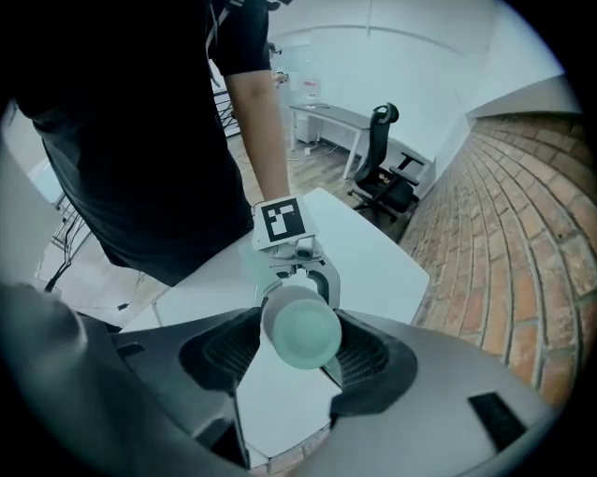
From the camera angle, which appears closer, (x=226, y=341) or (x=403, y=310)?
(x=226, y=341)

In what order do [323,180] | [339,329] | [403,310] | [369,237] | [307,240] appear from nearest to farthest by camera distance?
[339,329] < [307,240] < [403,310] < [369,237] < [323,180]

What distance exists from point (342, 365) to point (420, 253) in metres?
0.858

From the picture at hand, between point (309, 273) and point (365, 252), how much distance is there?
1.070 feet

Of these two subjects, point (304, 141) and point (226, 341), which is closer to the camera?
point (226, 341)

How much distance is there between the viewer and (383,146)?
3.543 feet

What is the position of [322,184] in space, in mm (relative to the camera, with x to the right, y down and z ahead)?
(328, -738, 1859)

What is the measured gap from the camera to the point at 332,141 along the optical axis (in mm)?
2518

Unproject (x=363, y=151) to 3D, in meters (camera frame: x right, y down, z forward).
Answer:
(1.120, -1.506, 2.098)

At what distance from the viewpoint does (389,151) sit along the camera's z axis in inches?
66.94

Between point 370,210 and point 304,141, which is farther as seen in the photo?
point 304,141

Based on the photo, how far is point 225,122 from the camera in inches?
116.92

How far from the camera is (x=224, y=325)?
0.194 ft

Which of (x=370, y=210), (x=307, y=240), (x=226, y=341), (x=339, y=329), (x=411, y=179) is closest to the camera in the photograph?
(x=226, y=341)

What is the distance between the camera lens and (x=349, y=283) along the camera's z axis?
15.90 inches

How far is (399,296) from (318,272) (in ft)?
1.205

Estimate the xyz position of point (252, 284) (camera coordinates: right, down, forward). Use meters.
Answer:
(-0.134, 0.134, 0.386)

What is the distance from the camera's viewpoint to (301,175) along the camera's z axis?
1.959m

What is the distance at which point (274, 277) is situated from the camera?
20.0 centimetres

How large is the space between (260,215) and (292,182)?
1818mm

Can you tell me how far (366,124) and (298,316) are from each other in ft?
6.982

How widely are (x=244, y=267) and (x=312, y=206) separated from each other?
0.348m

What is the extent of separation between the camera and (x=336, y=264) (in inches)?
17.20
